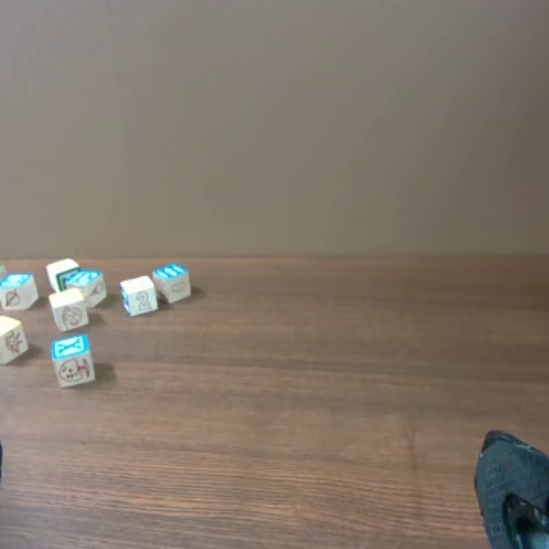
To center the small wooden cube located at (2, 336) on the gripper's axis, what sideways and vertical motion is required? left 21.7 cm, down 16.7 cm
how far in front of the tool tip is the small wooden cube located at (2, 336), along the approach 30.9 cm
